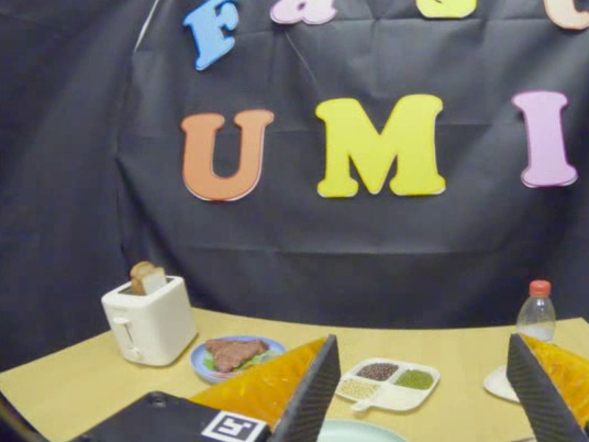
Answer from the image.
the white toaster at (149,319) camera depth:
0.614 metres
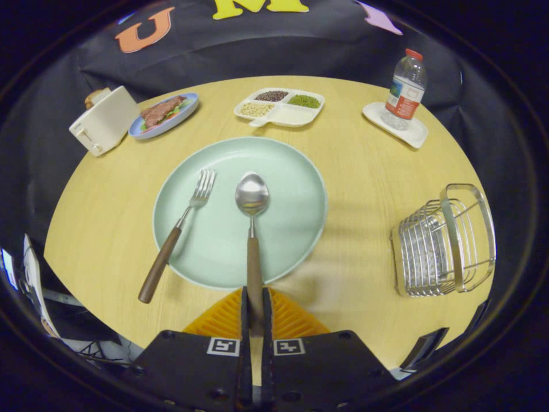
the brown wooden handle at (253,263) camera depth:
0.154 metres
